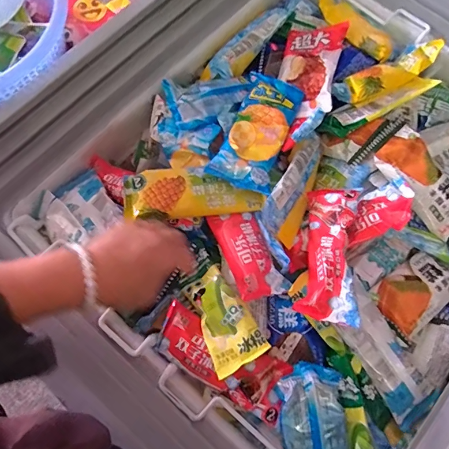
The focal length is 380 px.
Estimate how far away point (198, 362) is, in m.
0.447
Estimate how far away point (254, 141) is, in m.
0.521
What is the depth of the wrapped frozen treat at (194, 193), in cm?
50.5
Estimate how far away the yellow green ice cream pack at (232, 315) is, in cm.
46.7
